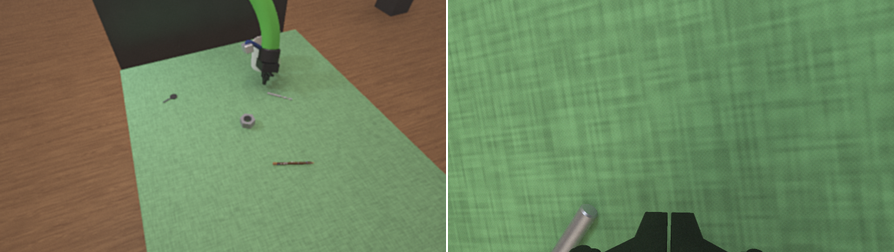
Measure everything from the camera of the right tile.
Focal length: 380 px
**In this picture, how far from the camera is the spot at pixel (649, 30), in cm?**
12.2 centimetres

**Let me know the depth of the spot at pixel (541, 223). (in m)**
0.148 metres

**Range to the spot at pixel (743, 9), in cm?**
11.1 centimetres

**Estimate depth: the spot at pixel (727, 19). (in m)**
0.113 metres

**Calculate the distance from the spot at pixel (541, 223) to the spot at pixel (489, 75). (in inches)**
2.4 inches

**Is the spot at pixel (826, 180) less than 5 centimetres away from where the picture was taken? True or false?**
false

